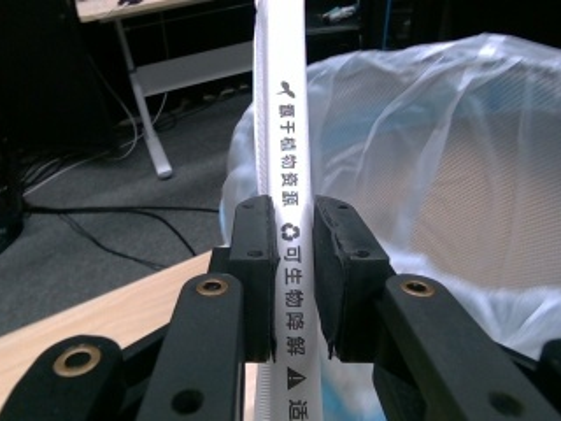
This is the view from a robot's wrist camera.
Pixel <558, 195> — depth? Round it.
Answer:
Approximately 0.3 meters
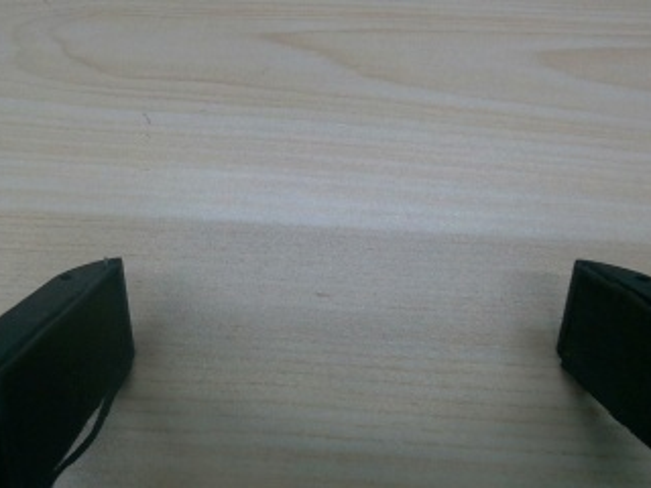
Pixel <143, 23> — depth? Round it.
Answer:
Approximately 0.2 meters
